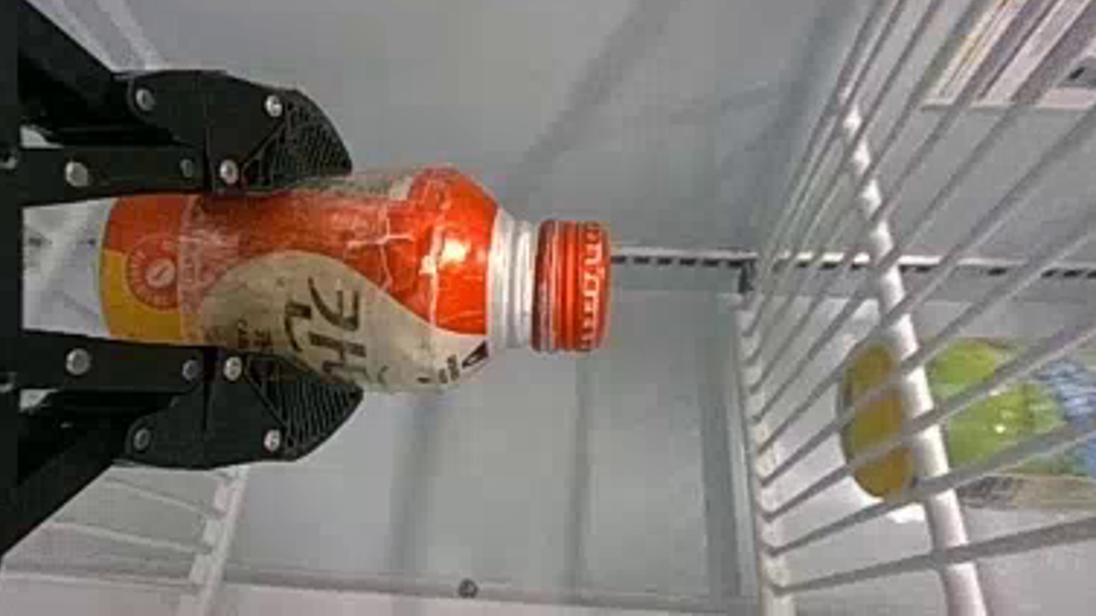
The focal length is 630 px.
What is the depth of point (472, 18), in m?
0.244
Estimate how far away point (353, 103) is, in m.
0.286
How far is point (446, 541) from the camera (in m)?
0.342
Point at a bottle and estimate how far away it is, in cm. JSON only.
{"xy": [370, 274], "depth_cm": 12.6}
